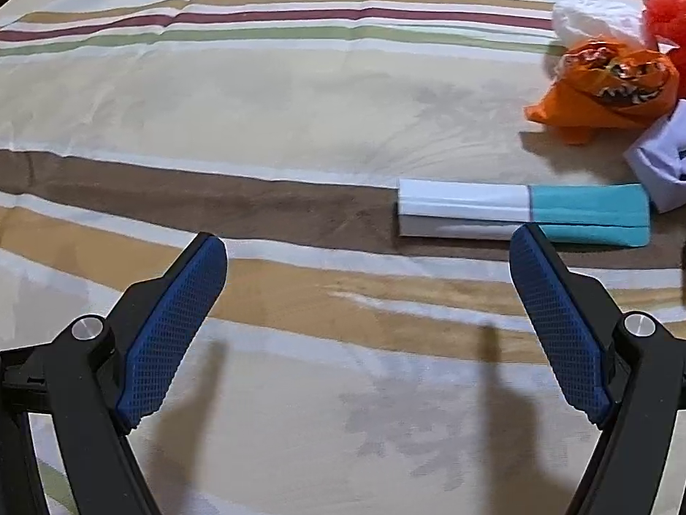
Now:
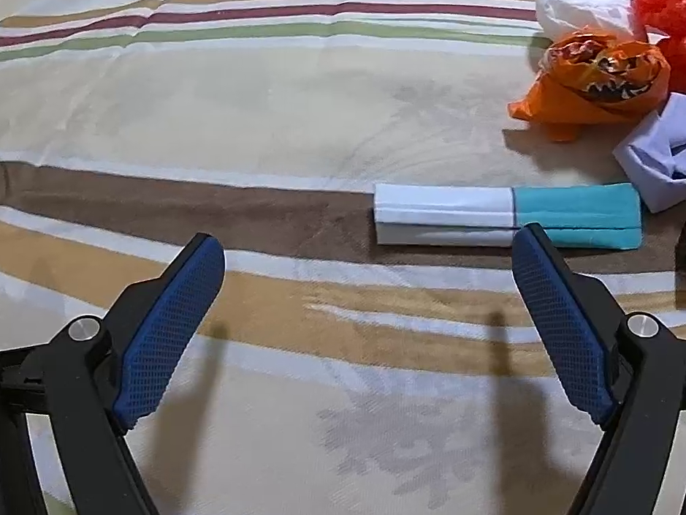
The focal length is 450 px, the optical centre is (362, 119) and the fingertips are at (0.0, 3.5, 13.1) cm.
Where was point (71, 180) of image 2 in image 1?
[96, 170]
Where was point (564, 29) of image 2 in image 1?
[579, 37]
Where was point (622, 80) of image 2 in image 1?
[634, 85]
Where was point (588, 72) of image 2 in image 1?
[601, 78]
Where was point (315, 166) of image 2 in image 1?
[339, 162]
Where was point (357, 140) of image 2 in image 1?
[380, 138]
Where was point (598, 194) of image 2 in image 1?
[608, 194]
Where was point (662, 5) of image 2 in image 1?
[672, 16]
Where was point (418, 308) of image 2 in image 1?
[438, 297]
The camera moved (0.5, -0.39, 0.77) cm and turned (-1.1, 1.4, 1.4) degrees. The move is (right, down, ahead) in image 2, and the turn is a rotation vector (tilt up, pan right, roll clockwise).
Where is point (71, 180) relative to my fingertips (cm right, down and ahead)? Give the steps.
In image 1: (96, 170)
Lens distortion: too large to triangulate
Depth by eye ≈ 17.2 cm
Right of the camera ≈ -13.3 cm
Down from the camera ≈ 2.8 cm
Offset = (right, down, depth) − fingertips = (-13.3, 2.8, 17.2) − (0.0, 3.5, 13.1) = (-13.3, -0.7, 4.1) cm
If I closed now, would that point be between the fingertips? no
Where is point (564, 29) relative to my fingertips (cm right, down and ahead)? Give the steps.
In image 1: (579, 37)
Lens distortion: too large to triangulate
Depth by eye ≈ 18.0 cm
Right of the camera ≈ 8.8 cm
Down from the camera ≈ -3.9 cm
Offset = (right, down, depth) − fingertips = (8.8, -3.9, 18.0) − (0.0, 3.5, 13.1) = (8.8, -7.4, 4.9) cm
If I closed now, would that point be between the fingertips? no
